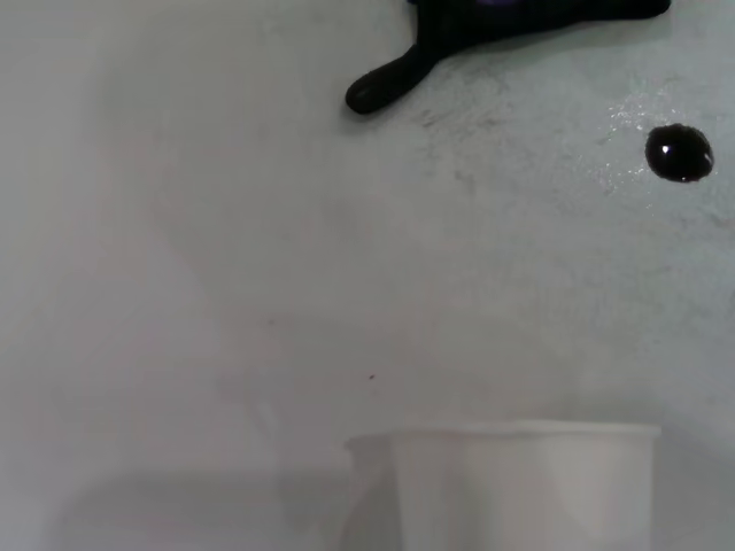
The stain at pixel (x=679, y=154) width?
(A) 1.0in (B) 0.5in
(A)

